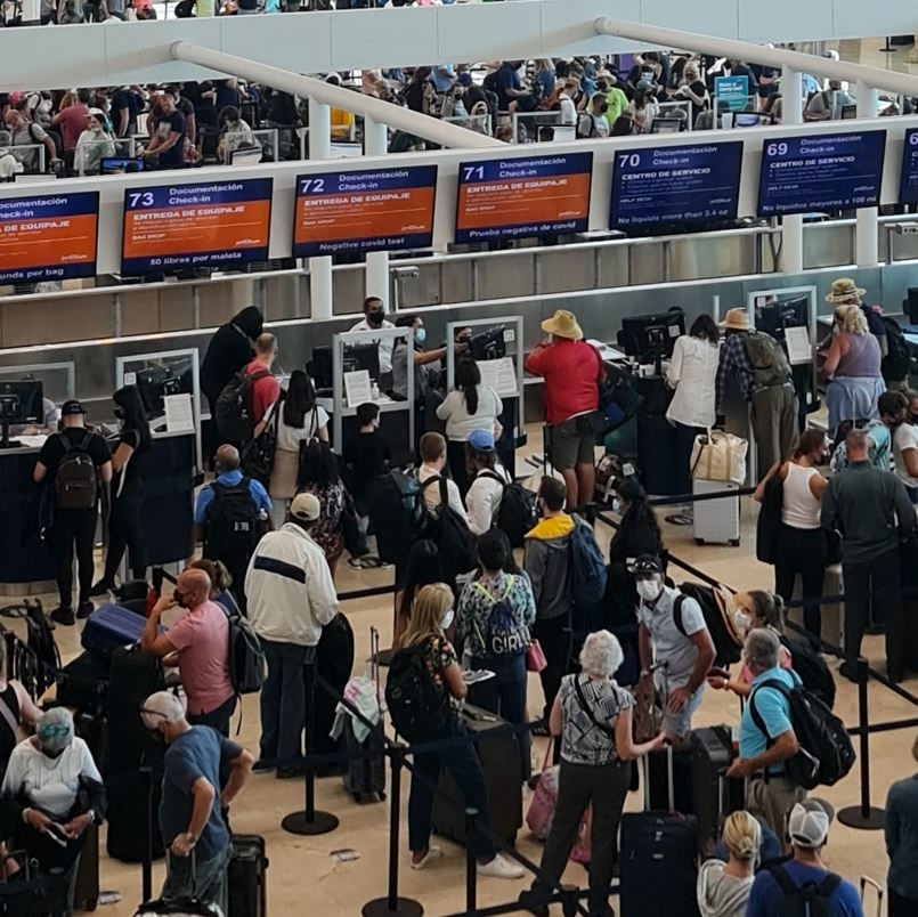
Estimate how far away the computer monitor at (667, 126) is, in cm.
2339.1
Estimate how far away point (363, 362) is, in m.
13.969
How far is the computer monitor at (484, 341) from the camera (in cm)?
1445.3
